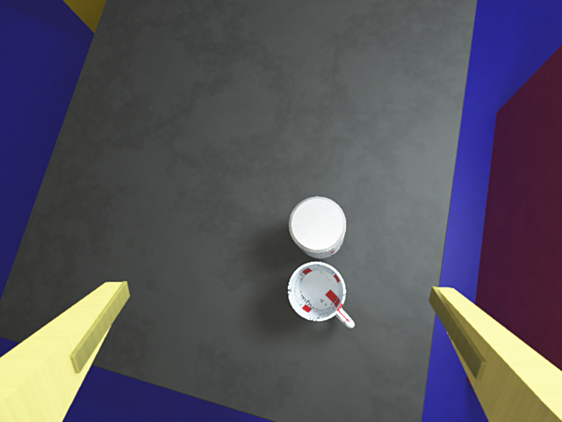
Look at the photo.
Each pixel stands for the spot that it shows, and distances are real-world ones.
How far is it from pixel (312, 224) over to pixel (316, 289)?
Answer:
13.2 centimeters
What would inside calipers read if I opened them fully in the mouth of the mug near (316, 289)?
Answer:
6.9 centimeters
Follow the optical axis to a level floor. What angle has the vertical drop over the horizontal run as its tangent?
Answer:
75°
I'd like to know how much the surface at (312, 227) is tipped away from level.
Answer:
0°
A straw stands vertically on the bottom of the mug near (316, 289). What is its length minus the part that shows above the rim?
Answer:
8.8 centimeters
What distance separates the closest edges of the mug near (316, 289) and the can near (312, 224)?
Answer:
1.1 centimeters
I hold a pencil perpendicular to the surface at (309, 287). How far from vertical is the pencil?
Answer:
0°
